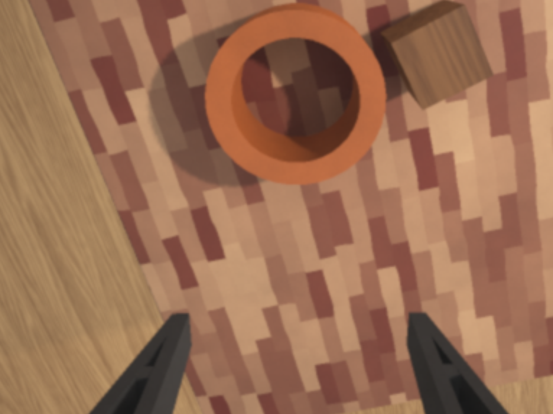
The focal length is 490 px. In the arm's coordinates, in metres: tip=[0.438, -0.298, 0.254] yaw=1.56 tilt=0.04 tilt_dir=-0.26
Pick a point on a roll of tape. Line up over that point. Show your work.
Roll of tape: pixel (277, 147)
Spot straight below the gripper: (304, 89)
Gap right in the image ≈ -0.017 m
Gap up in the image ≈ -0.032 m
Image right, in the arm's axes = (cos(yaw), sin(yaw)) = (cos(1.56), sin(1.56)) = (0.011, 1.000)
Image up, in the arm's axes = (-sin(yaw), cos(yaw)) = (-1.000, 0.011)
Move = gap right * image right + gap up * image up = -0.017 * (0.011, 1.000) + (-0.032) * (-1.000, 0.011) = (0.032, -0.017) m
Target = tip + move = (0.438, -0.298) + (0.032, -0.017) = (0.470, -0.315) m
Distance to move = sqrt(0.032^2 + (-0.017)^2) = 0.036 m
Lined up before moving (within 0.02 m)? 0.036 >= 0.02, so no
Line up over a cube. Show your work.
Cube: pixel (438, 52)
Spot straight below the gripper: (304, 89)
Gap right in the image ≈ 0.077 m
Gap up in the image ≈ 0.034 m
Image right, in the arm's axes = (cos(yaw), sin(yaw)) = (cos(1.56), sin(1.56)) = (0.011, 1.000)
Image up, in the arm's axes = (-sin(yaw), cos(yaw)) = (-1.000, 0.011)
Move = gap right * image right + gap up * image up = 0.077 * (0.011, 1.000) + 0.034 * (-1.000, 0.011) = (-0.033, 0.077) m
Target = tip + move = (0.438, -0.298) + (-0.033, 0.077) = (0.405, -0.221) m
Distance to move = sqrt((-0.033)^2 + 0.077^2) = 0.084 m
Lined up before moving (within 0.02 m)? 0.084 >= 0.02, so no
